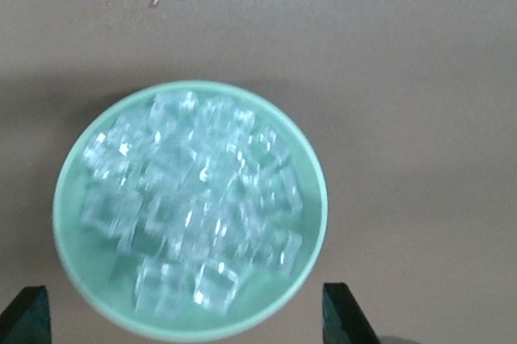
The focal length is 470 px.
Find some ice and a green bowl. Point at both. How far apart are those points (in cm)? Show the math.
Ice: at (218, 279), depth ~ 25.6 cm
Green bowl: at (86, 254), depth ~ 24.0 cm
Gap across the image ~ 7.0 cm
Depth gap = 25.6 - 24.0 = 1.6 cm
Distance = sqrt(gap across the image**2 + depth gap**2) = sqrt(7.0**2 + 1.6**2) = 7.2 cm
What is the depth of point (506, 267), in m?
0.312
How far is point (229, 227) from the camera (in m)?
0.256
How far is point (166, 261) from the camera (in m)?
0.255
